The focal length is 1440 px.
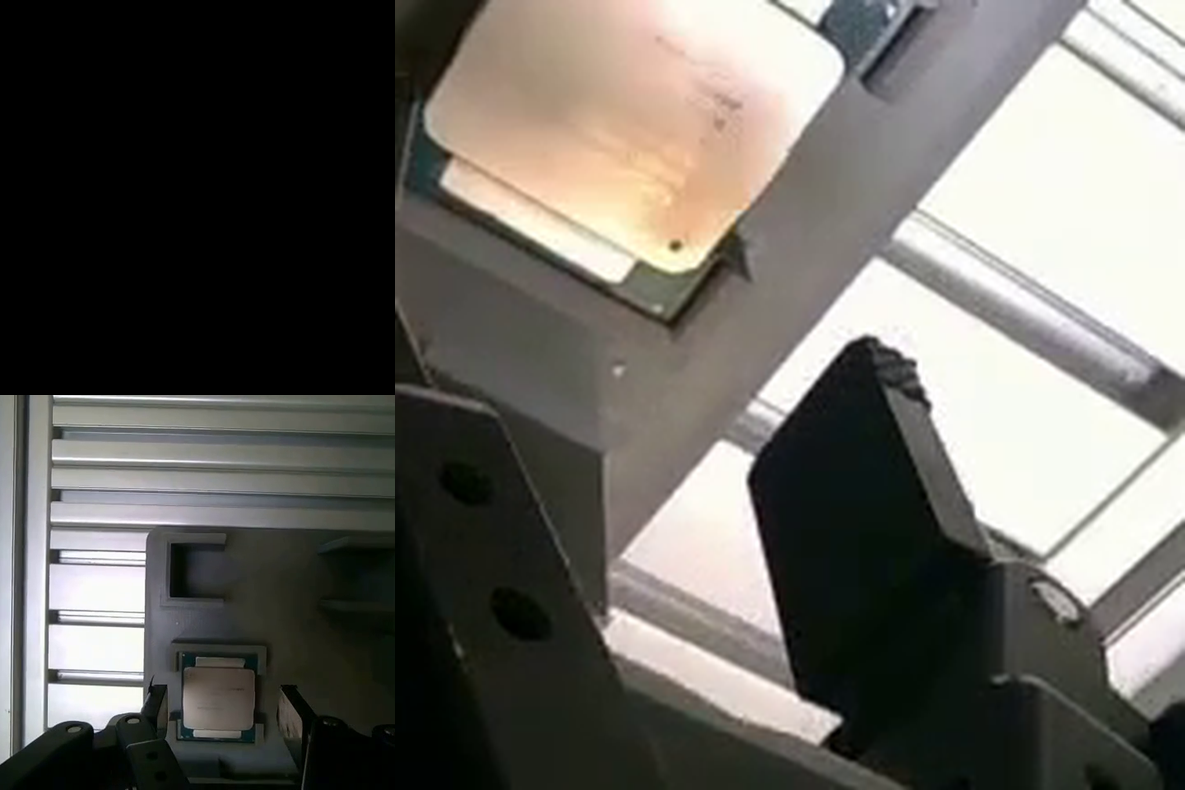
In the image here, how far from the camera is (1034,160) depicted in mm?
213

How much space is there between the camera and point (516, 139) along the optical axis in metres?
0.175

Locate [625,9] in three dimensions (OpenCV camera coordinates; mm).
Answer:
(-20, -46, 167)

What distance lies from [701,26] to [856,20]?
0.79 inches

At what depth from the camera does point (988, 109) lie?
0.651 ft

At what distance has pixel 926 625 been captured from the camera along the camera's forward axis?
12.8cm

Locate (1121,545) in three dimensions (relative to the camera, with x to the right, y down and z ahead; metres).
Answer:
(0.055, 0.025, 0.257)

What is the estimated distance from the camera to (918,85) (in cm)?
19.2

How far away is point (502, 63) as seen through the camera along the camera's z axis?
0.169 meters

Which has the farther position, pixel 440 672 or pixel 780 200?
pixel 780 200

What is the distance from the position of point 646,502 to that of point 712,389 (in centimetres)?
2.4

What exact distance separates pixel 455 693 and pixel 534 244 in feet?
0.406

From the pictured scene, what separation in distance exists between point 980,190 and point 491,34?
0.261 feet

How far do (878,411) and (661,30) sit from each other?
0.057 metres

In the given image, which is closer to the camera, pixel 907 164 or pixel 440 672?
pixel 440 672

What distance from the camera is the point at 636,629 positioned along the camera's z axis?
0.834 feet

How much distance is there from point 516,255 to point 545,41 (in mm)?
32

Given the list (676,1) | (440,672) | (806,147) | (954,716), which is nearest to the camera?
(440,672)

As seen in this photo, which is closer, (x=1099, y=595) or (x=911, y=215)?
(x=911, y=215)

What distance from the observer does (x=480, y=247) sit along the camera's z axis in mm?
186

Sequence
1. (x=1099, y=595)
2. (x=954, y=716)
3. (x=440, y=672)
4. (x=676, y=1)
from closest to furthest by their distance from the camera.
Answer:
(x=440, y=672) → (x=954, y=716) → (x=676, y=1) → (x=1099, y=595)

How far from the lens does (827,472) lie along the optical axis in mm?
147

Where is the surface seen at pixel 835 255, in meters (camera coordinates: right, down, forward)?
(0.006, -0.020, 0.207)
